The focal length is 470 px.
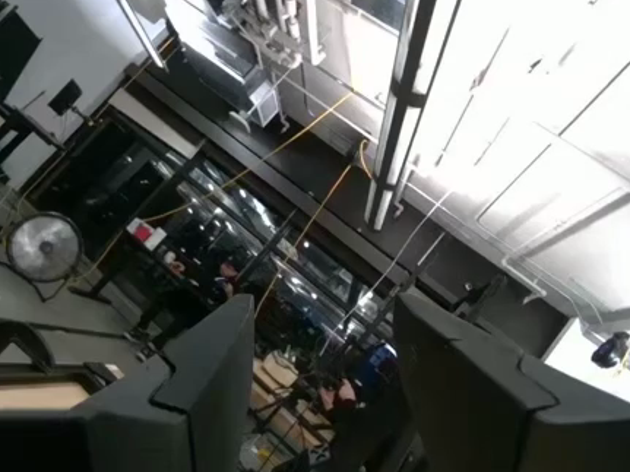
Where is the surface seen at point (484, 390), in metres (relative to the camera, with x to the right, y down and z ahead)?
(0.024, 0.022, 0.068)

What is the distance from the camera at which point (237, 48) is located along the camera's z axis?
4.500 meters

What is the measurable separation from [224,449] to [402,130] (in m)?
2.836

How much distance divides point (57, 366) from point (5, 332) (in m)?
0.110

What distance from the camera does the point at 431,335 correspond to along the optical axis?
0.085m

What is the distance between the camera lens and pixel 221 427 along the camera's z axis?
0.074 m

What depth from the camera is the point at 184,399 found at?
0.199ft

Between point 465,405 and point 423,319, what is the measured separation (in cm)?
1.9

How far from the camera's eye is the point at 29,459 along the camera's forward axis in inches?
1.34

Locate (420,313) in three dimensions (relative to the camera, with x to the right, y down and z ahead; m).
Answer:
(0.020, 0.015, 0.092)

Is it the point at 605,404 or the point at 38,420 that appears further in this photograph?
the point at 605,404

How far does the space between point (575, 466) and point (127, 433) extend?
0.149 ft

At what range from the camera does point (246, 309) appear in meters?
0.096

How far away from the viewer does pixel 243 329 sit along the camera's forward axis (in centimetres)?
8.8

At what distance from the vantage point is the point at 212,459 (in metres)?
0.069

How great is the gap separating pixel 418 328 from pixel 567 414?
0.116 feet

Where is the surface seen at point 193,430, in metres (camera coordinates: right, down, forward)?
(-0.016, 0.025, 0.060)

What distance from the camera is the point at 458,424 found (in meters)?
0.077

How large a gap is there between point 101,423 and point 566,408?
53 millimetres
